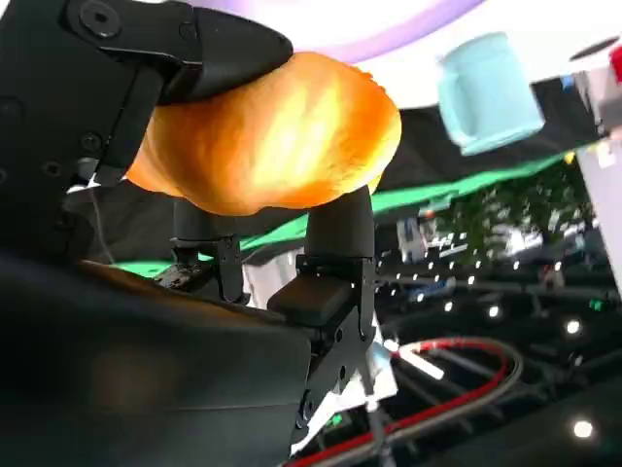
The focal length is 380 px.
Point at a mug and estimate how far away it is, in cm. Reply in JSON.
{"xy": [489, 106], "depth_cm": 34.7}
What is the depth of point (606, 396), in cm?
282.1
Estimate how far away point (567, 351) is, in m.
3.436
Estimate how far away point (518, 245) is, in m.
3.681
